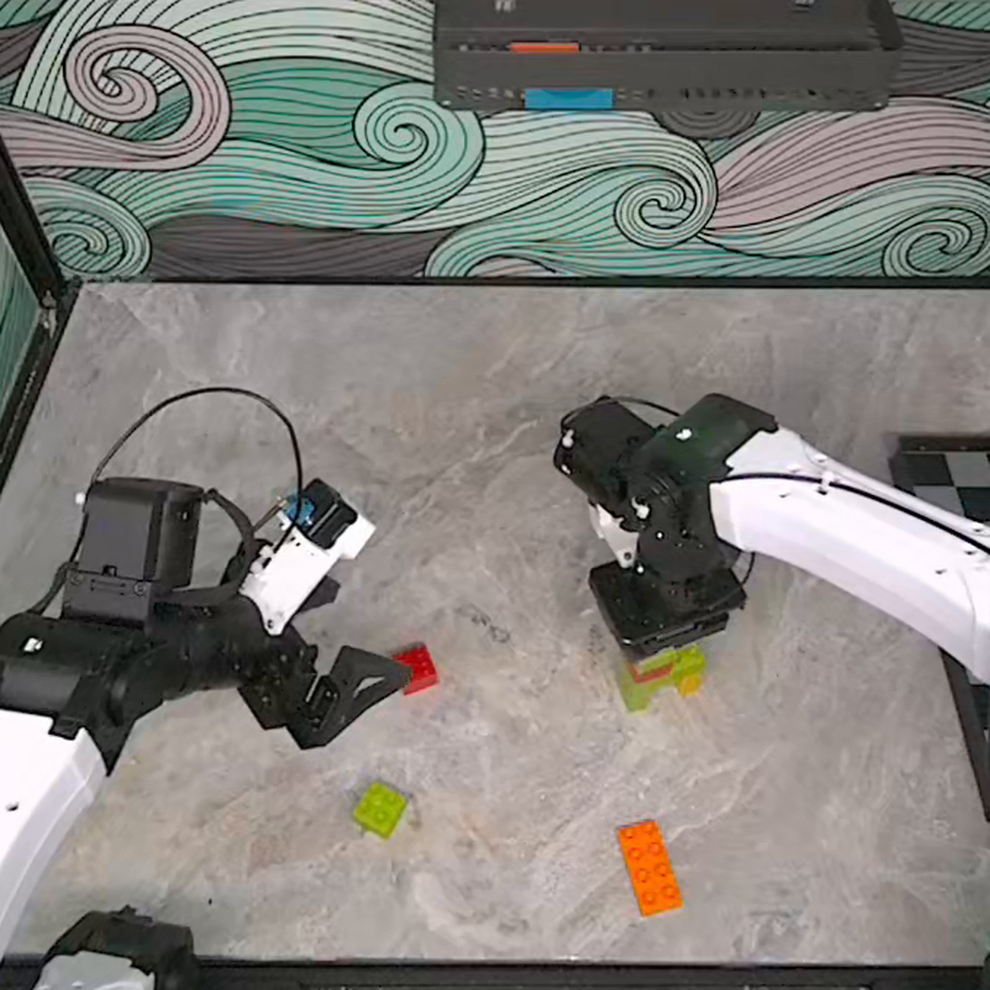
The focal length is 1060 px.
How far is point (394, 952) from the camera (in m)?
0.792
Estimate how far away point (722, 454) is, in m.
0.619
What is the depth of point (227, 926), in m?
0.802
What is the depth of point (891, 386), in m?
1.142
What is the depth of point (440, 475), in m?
1.065
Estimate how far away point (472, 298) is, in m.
1.224
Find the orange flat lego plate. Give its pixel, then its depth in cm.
(644, 850), 82.9 cm
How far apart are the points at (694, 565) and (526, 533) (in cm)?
33.5
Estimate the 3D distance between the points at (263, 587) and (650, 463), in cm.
25.5
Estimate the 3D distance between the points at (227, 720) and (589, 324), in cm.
56.6
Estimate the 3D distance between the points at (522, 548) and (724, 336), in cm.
35.7
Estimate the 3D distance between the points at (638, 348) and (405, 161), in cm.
32.9
